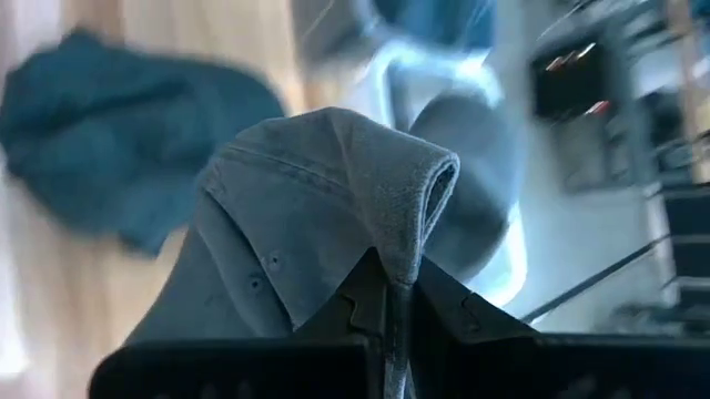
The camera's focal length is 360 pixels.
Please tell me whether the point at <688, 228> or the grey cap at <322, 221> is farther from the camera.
the point at <688, 228>
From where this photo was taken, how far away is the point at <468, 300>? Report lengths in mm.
about 71mm
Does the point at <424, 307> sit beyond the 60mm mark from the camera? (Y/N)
Y
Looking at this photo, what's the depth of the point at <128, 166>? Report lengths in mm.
about 251mm
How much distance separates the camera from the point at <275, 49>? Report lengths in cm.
about 40.5cm
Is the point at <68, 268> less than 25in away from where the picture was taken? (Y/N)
Y
